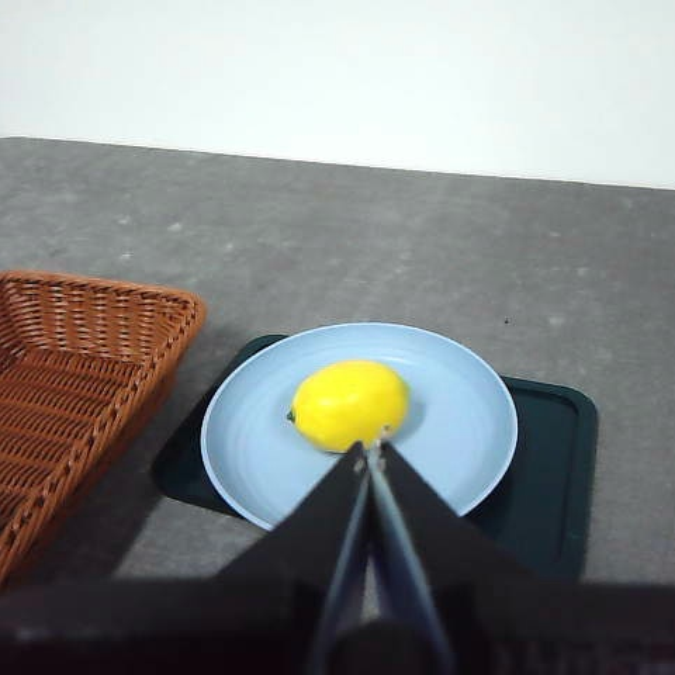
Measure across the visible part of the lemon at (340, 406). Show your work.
Physical size ≈ 7.3 cm
Opposite edges: (291, 406), (408, 406)
Apparent size = 408 - 291 = 117 px
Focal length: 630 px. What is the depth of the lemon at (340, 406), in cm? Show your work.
Depth = focal length × physical size / apparent size = 630 × 7.3 / 117 = 39.3 cm
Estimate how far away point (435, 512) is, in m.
0.10
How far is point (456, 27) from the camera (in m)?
0.67
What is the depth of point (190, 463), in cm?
41.1
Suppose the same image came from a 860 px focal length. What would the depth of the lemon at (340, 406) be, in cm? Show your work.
Depth = focal length × physical size / apparent size = 860 × 7.3 / 117 = 53.7 cm
